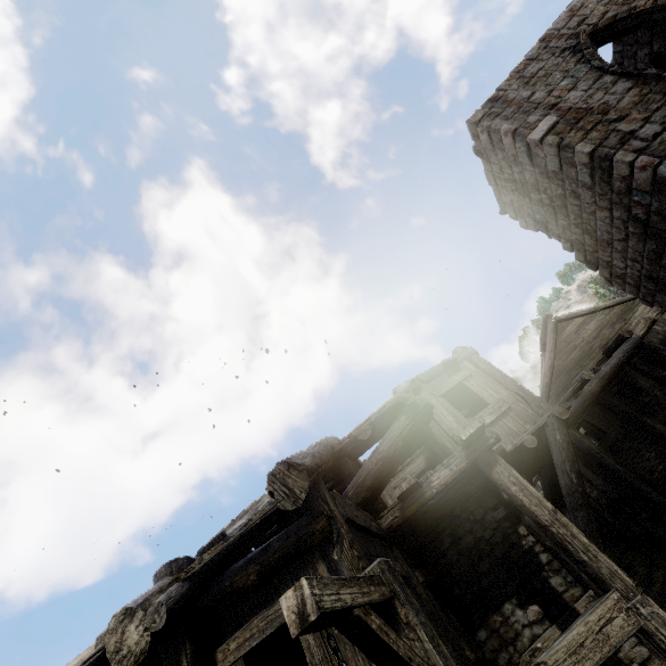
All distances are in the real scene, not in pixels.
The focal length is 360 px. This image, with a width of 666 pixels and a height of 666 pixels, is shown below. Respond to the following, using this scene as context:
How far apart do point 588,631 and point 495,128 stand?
10.6m

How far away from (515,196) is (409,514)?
33.8ft

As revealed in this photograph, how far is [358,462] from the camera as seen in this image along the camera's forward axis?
10.5 m

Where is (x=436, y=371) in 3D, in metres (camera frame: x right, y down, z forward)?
(3.00, 1.10, 10.42)

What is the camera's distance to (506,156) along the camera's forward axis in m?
10.3

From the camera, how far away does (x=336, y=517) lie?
4.72 meters

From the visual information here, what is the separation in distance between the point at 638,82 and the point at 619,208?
8.69 feet

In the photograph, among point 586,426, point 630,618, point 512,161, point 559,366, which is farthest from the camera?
point 586,426

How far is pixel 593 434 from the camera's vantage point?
18.7 metres

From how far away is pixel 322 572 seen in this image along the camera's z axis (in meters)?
4.40

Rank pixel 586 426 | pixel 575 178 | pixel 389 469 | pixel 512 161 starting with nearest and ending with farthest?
pixel 389 469 → pixel 575 178 → pixel 512 161 → pixel 586 426

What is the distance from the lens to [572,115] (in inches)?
332

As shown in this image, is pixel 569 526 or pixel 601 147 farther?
pixel 601 147

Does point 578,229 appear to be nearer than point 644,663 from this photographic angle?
No

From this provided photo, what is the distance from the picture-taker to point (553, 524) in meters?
5.71

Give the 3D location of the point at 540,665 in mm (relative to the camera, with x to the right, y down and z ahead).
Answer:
(2767, 4414, 4903)

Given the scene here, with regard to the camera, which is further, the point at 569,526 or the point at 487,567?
the point at 487,567

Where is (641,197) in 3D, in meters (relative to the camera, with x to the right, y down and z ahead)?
(6.80, -2.98, 7.87)

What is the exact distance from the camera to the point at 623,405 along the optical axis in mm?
14658

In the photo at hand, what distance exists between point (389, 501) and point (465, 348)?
203 inches

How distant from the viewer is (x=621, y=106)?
25.7ft

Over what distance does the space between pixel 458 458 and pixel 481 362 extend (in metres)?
4.04

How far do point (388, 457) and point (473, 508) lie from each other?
2.74 m
